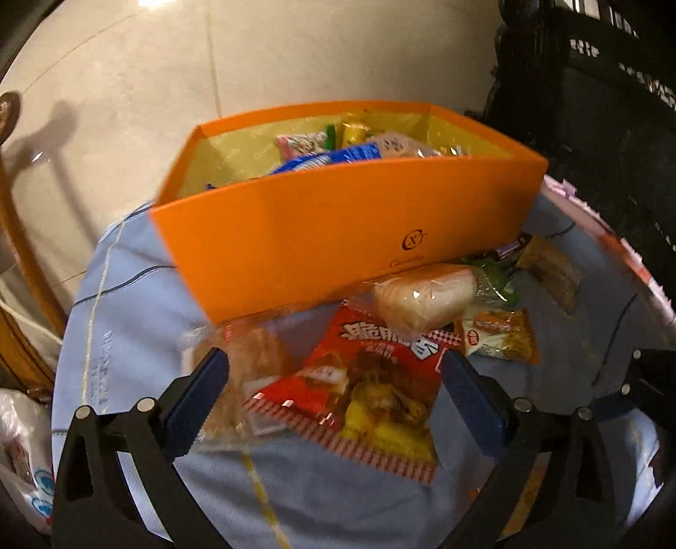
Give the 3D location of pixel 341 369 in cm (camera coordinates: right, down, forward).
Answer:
(0.4, 5.0, 14.0)

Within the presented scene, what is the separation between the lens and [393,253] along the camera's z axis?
186 millimetres

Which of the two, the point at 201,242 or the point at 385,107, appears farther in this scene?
the point at 385,107

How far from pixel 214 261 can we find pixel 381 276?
0.402 ft

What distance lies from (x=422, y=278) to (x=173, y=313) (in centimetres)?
22.2

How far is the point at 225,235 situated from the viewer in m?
0.13

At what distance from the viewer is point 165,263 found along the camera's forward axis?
0.842 feet

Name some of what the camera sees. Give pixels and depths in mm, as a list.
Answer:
- glossy red packet [363, 392]: 125 mm

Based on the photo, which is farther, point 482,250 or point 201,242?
point 482,250

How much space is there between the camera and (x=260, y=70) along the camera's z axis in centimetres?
26.2

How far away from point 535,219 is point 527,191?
0.19 m

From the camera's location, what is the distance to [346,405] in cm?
12.1

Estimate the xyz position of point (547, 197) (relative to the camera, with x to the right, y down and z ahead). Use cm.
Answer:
(41.1, -15.8, 36.0)

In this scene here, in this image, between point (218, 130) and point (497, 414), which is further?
point (218, 130)

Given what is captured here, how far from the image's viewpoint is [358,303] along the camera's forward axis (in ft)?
0.66

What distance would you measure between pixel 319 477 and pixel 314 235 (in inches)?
6.05

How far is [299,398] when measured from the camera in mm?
129

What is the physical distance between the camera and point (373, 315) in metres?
0.18
